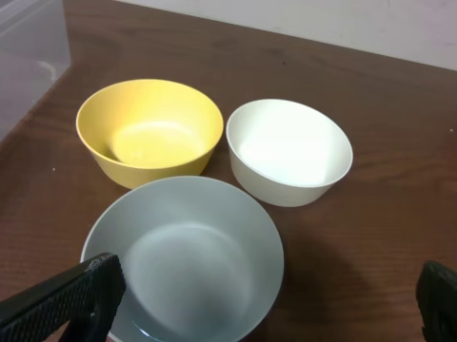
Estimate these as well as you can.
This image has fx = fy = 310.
* **the container seen at <15, 34> relative offset (hand frame):** 21 centimeters left; 7 centimeters up; 20 centimeters forward
* **the grey bowl seen at <188, 232> lateral offset:** 6 centimeters left
* **the yellow bowl seen at <149, 120> offset from gripper (L/R):** 12 centimeters left
* **the white bowl seen at <290, 145> left/right of gripper:** right
